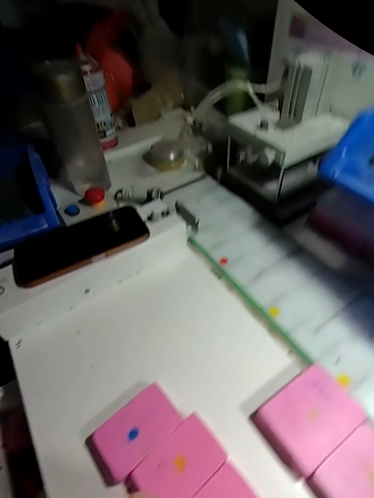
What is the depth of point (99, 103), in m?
0.558
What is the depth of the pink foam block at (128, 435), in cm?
27.2
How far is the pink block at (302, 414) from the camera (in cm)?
27.0
